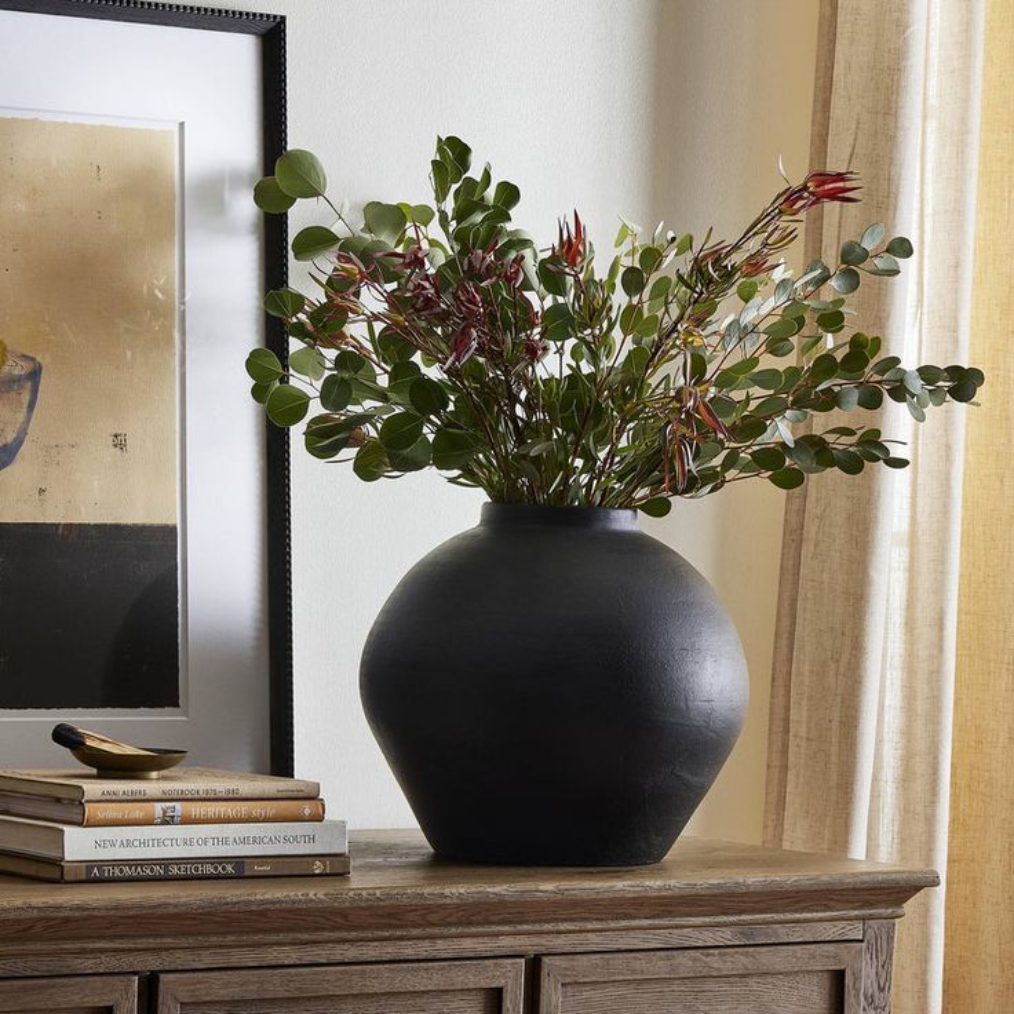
Assess if point (x=485, y=26) is at a larger distance from the camera than the brass dish at (x=128, y=762).
1: No 2: Yes
Answer: 2
How far off is the orange book spine at (x=203, y=813) from whoever took this picture?
1: 7 ft 2: 11 ft
Answer: 1
From where this photo was taken, how far away is the vase neck opening at (x=560, y=515)?
1: 4 ft 2: 8 ft 3: 16 ft
Answer: 2
From the camera, how far is the black vase at (x=553, y=690)?
1: 3 ft 2: 2 ft 3: 7 ft 4: 5 ft
Answer: 3
From the viewpoint of this shot, is the floral arrangement at (x=577, y=346) under 5 ft away?
1: No 2: Yes
Answer: 1
